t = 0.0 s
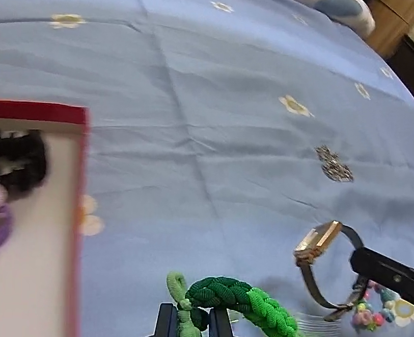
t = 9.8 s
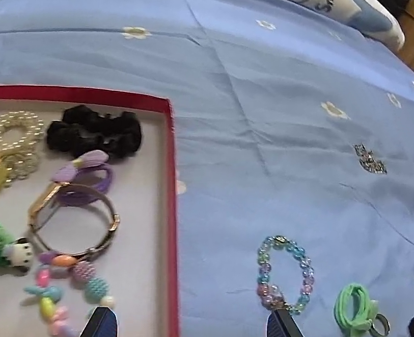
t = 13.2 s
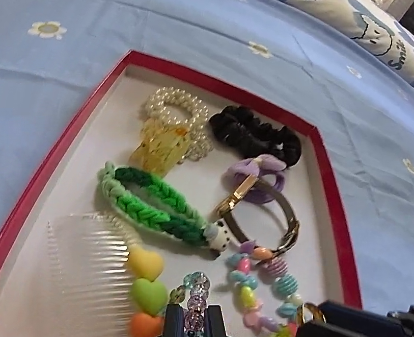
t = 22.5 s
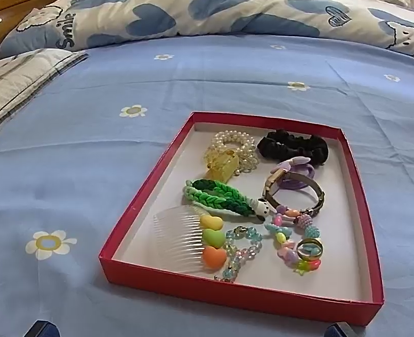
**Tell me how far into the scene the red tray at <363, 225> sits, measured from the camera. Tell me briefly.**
266 millimetres from the camera.

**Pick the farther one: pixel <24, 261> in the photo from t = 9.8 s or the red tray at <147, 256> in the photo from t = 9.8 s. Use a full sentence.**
The red tray at <147, 256> in the photo from t = 9.8 s is farther.

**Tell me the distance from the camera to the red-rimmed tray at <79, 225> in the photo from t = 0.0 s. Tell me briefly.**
184 millimetres from the camera.

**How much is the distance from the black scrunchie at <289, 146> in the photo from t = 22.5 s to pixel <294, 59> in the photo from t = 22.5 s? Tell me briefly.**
Approximately 461 millimetres.

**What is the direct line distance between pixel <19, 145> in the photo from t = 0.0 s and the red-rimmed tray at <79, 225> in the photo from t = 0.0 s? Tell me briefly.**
That's roughly 82 millimetres.

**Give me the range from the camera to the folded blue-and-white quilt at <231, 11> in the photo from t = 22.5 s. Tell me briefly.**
Estimated at 931 millimetres.

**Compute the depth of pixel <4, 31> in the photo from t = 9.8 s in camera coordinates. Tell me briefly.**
Close to 393 millimetres.

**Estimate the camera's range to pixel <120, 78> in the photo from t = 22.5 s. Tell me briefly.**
671 millimetres, roughly.

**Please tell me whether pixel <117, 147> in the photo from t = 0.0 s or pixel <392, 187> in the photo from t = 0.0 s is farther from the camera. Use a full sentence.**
The farther one is pixel <392, 187> in the photo from t = 0.0 s.

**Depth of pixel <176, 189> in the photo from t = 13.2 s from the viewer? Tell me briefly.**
Estimated at 203 millimetres.

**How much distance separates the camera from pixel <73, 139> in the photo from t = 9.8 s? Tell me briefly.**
Around 256 millimetres.

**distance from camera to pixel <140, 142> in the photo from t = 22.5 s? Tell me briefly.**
It's 433 millimetres away.

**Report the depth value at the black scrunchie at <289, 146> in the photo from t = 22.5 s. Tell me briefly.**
Depth: 406 millimetres.

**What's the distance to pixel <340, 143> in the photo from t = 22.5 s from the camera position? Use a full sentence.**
Pixel <340, 143> in the photo from t = 22.5 s sits about 408 millimetres away.

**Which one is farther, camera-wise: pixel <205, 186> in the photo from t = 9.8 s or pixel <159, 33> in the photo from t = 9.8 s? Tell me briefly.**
Farther: pixel <159, 33> in the photo from t = 9.8 s

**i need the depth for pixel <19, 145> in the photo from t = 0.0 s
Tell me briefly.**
Roughly 203 millimetres.

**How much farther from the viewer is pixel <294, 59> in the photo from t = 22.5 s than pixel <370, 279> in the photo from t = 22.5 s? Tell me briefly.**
550 millimetres farther.

